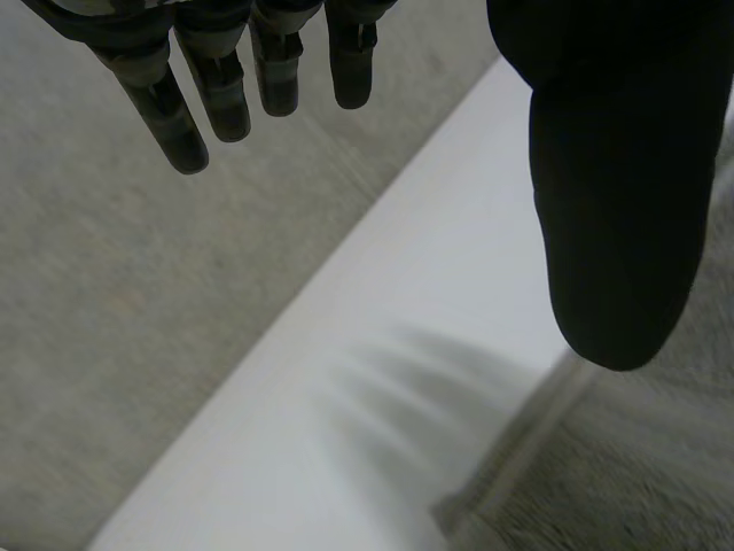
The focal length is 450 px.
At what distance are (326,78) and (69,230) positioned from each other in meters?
0.35

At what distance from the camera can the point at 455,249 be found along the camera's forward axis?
377 millimetres

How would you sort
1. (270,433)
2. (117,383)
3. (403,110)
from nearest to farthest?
1. (270,433)
2. (117,383)
3. (403,110)

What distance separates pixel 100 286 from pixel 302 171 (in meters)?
0.27

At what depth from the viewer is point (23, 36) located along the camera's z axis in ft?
1.44

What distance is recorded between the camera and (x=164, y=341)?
516 millimetres

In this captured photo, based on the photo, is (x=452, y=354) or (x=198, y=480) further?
(x=198, y=480)

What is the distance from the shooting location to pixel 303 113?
0.57 meters

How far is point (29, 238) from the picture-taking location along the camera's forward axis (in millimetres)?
451

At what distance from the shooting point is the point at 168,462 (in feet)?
1.64

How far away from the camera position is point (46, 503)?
47.6 centimetres

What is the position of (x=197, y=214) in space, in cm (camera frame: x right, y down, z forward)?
(-19.8, -7.6, 52.2)

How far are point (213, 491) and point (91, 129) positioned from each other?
0.38 meters

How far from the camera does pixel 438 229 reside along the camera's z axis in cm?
42.5

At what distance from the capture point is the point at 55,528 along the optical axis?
1.579 ft

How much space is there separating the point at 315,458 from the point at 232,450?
13.4cm

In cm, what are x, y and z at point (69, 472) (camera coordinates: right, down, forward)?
(-32.4, 20.9, 48.4)

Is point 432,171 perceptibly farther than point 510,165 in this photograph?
Yes

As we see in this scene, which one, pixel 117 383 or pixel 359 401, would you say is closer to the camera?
pixel 359 401

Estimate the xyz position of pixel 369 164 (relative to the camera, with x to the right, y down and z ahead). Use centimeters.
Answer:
(0.2, -15.7, 61.7)

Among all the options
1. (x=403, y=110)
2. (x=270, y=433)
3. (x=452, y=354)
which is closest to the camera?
(x=452, y=354)

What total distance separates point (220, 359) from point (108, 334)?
12.5 centimetres

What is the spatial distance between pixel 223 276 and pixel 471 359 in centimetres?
36.2
